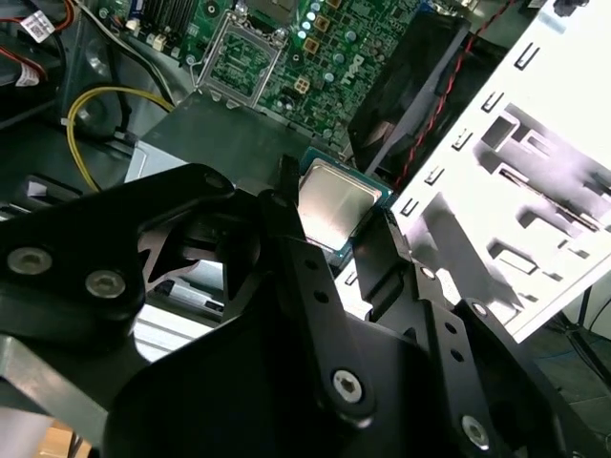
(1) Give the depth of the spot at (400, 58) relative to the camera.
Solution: About 255 millimetres from the camera.
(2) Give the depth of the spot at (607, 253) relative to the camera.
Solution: About 439 millimetres from the camera.
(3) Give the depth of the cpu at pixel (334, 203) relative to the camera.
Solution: About 150 millimetres from the camera.
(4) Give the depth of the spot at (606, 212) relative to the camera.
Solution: About 400 millimetres from the camera.
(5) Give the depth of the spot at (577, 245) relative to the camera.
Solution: About 434 millimetres from the camera.
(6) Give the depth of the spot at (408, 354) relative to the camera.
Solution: About 86 millimetres from the camera.
